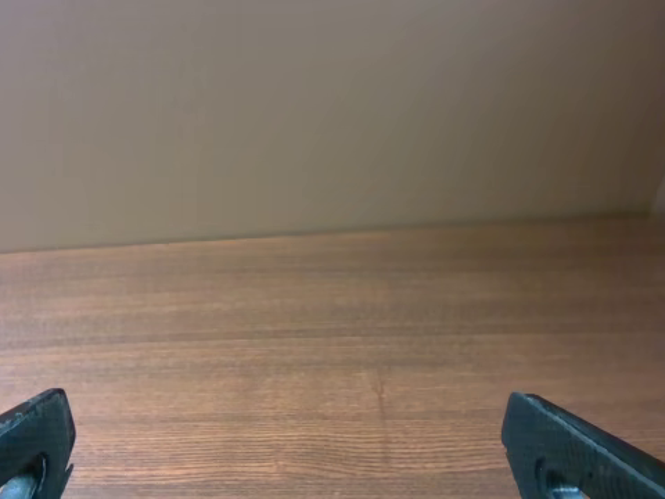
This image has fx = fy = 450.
Prompt: What's the camera's distance to the point at (53, 75)?
Response: 508 millimeters.

Prompt: please estimate depth for the beige wall @ (275, 110)
Response: 552 millimeters.

Prompt: How far back is the point at (608, 297) relative to the point at (261, 349), as seen by the camera?
Response: 67 millimeters.

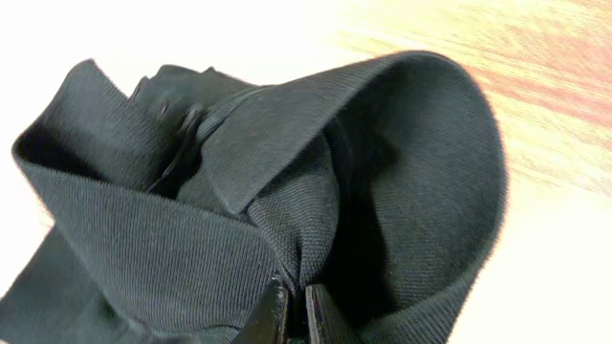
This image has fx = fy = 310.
Prompt: What's the camera's distance to the point at (215, 29)?
Response: 256 millimeters.

Prompt: please estimate depth for the point at (25, 96)
Response: 296 millimeters.

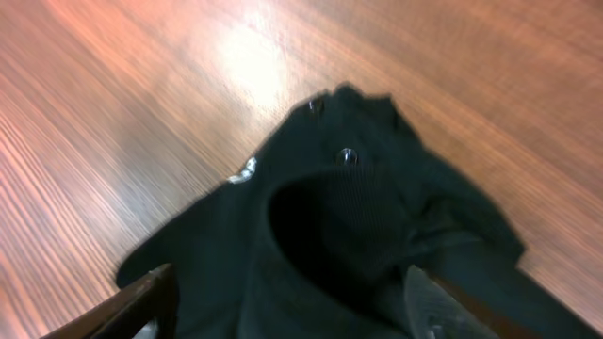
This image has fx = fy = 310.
Prompt: What's the camera's distance to the point at (578, 137)?
Response: 185 millimeters.

Prompt: please estimate depth for the point at (26, 127)
Response: 317 millimeters.

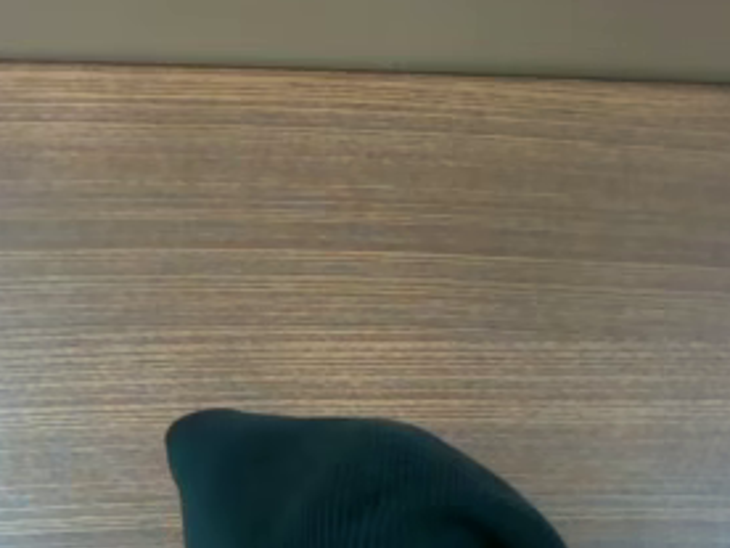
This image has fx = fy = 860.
Prompt: What's the camera's distance to the point at (670, 289)?
Response: 409 millimeters.

Prompt: please estimate depth for the point at (9, 520)
Response: 331 millimeters.

